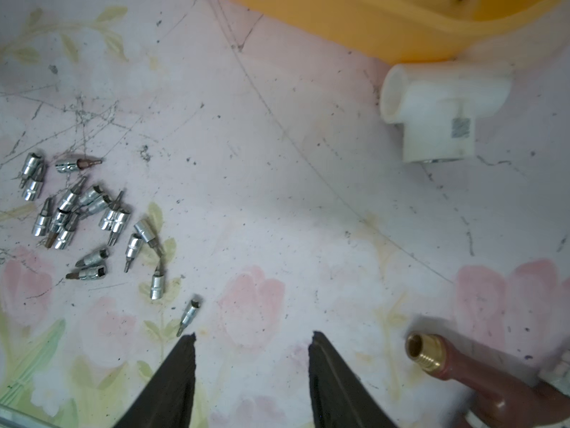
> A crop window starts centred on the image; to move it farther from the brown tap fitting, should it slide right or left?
left
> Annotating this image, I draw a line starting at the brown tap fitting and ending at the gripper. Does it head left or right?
left
